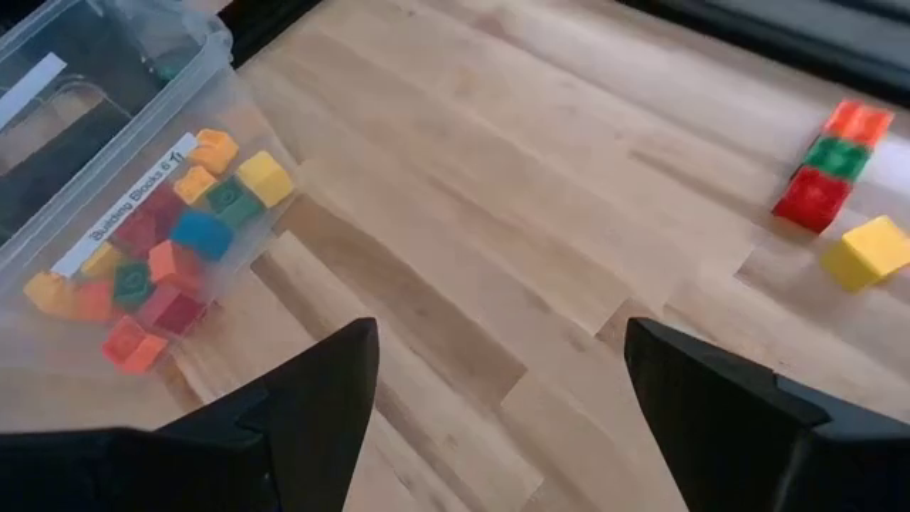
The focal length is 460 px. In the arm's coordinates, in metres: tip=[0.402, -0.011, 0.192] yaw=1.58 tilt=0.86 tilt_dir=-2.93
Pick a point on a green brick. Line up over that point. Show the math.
Green brick: pixel (835, 157)
Going straight down, the gripper lands at: (557, 431)
Error right in the image ≈ 0.200 m
Error up in the image ≈ 0.163 m
Image right, in the arm's axes = (cos(yaw), sin(yaw)) = (cos(1.58), sin(1.58)) = (-0.009, 1.000)
Image up, in the arm's axes = (-sin(yaw), cos(yaw)) = (-1.000, -0.009)
Move = error right × image right + error up × image up = 0.200 × (-0.009, 1.000) + 0.163 × (-1.000, -0.009) = (-0.165, 0.199) m
Goal = tip + move = (0.402, -0.011) + (-0.165, 0.199) = (0.237, 0.188) m
Distance to move = √((-0.165)² + 0.199²) = 0.259 m
Lined up before moving (within 0.02 m)? 0.259 ≥ 0.02, so no
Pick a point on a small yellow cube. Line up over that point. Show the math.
Small yellow cube: pixel (870, 253)
Going straight down, the gripper lands at: (557, 431)
Error right in the image ≈ 0.190 m
Error up in the image ≈ 0.088 m
Image right, in the arm's axes = (cos(yaw), sin(yaw)) = (cos(1.58), sin(1.58)) = (-0.009, 1.000)
Image up, in the arm's axes = (-sin(yaw), cos(yaw)) = (-1.000, -0.009)
Move = error right × image right + error up × image up = 0.190 × (-0.009, 1.000) + 0.088 × (-1.000, -0.009) = (-0.090, 0.189) m
Goal = tip + move = (0.402, -0.011) + (-0.090, 0.189) = (0.312, 0.178) m
Distance to move = √((-0.090)² + 0.189²) = 0.209 m
Lined up before moving (within 0.02 m)? 0.209 ≥ 0.02, so no
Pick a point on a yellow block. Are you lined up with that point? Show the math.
Yellow block: pixel (100, 268)
Going straight down, the gripper lands at: (557, 431)
Error right in the image ≈ -0.259 m
Error up in the image ≈ 0.087 m
Image right, in the arm's axes = (cos(yaw), sin(yaw)) = (cos(1.58), sin(1.58)) = (-0.009, 1.000)
Image up, in the arm's axes = (-sin(yaw), cos(yaw)) = (-1.000, -0.009)
Move = error right × image right + error up × image up = -0.259 × (-0.009, 1.000) + 0.087 × (-1.000, -0.009) = (-0.085, -0.260) m
Goal = tip + move = (0.402, -0.011) + (-0.085, -0.260) = (0.317, -0.271) m
Distance to move = √((-0.085)² + (-0.260)²) = 0.274 m
Lined up (within 0.02 m)? 0.274 ≥ 0.02, so no
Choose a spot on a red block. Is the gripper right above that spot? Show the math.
Red block: pixel (811, 204)
Going straight down, the gripper lands at: (557, 431)
Error right in the image ≈ 0.175 m
Error up in the image ≈ 0.131 m
Image right, in the arm's axes = (cos(yaw), sin(yaw)) = (cos(1.58), sin(1.58)) = (-0.009, 1.000)
Image up, in the arm's axes = (-sin(yaw), cos(yaw)) = (-1.000, -0.009)
Move = error right × image right + error up × image up = 0.175 × (-0.009, 1.000) + 0.131 × (-1.000, -0.009) = (-0.133, 0.174) m
Goal = tip + move = (0.402, -0.011) + (-0.133, 0.174) = (0.269, 0.163) m
Distance to move = √((-0.133)² + 0.174²) = 0.219 m
Lined up (within 0.02 m)? 0.219 ≥ 0.02, so no
